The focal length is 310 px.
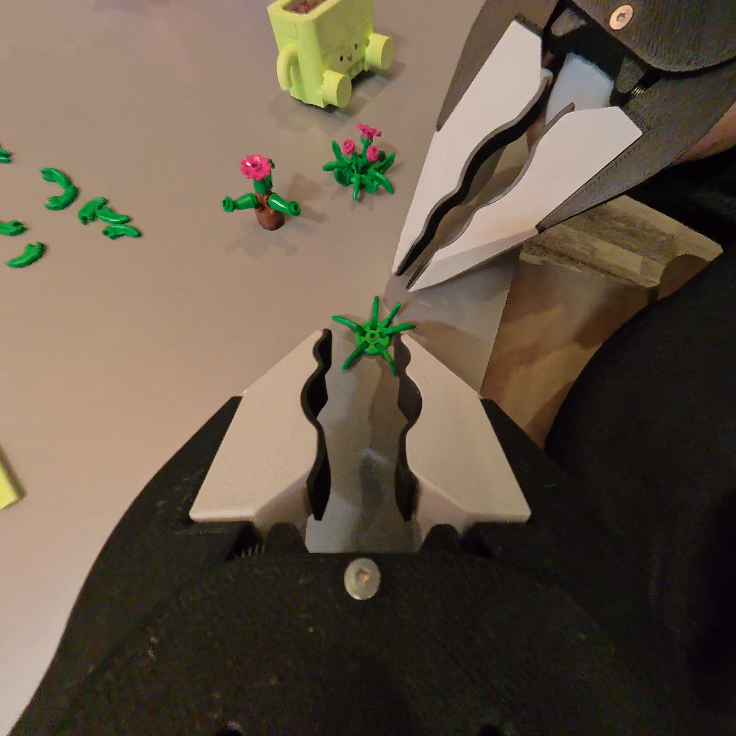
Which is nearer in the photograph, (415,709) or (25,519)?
(415,709)

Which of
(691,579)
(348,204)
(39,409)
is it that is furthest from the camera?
(348,204)

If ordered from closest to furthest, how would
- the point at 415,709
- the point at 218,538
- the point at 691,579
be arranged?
the point at 415,709 < the point at 218,538 < the point at 691,579

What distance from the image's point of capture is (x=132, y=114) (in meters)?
0.201

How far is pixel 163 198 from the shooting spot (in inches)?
7.34

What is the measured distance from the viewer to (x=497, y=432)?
0.272ft

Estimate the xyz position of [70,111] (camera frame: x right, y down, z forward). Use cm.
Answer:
(-19.0, -16.3, 19.7)

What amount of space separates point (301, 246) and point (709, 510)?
8.95 inches

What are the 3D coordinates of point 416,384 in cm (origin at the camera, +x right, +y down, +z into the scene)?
(1.6, 0.5, 10.1)

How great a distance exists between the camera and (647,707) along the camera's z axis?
0.127 feet

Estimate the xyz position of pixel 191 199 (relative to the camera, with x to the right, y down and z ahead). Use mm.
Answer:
(-107, -103, 188)

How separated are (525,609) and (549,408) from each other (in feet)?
0.506

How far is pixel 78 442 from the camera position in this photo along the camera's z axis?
5.80 inches

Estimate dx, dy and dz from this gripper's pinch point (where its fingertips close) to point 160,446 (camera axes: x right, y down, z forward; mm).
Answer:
(-101, 53, -3)

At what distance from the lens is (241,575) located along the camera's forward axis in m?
0.050

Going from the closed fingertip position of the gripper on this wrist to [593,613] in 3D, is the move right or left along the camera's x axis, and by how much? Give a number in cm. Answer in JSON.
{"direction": "right", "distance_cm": 3.6}

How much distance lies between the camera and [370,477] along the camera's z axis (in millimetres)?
154

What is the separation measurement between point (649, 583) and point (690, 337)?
10.9 cm

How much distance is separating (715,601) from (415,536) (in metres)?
0.111

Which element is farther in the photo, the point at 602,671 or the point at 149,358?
the point at 149,358

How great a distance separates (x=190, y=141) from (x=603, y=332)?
0.290 m

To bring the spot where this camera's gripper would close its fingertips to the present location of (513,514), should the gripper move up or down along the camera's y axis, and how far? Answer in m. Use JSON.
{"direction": "down", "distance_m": 0.045}

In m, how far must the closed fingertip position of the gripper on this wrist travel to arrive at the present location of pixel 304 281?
0.058

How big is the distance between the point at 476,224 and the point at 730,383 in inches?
4.95

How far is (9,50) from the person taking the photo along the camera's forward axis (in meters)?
0.206

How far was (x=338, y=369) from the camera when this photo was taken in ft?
0.549

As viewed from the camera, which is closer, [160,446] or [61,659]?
[61,659]
